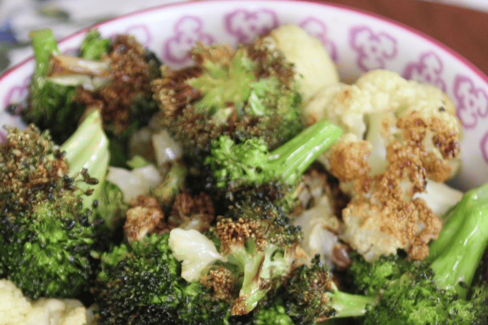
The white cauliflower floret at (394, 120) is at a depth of 24.0 cm.
